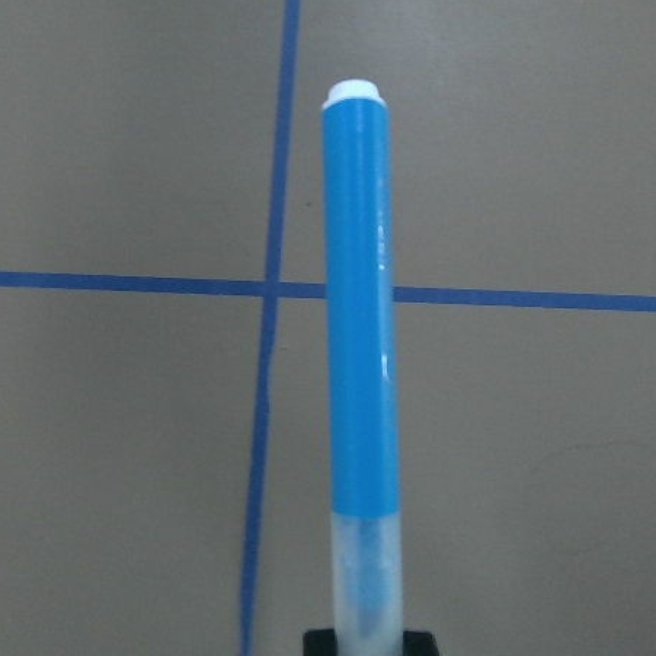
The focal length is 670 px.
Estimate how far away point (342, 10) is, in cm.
44.3
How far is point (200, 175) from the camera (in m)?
0.444
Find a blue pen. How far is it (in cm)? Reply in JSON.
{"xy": [357, 140], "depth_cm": 14.5}
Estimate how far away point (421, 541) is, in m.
0.436
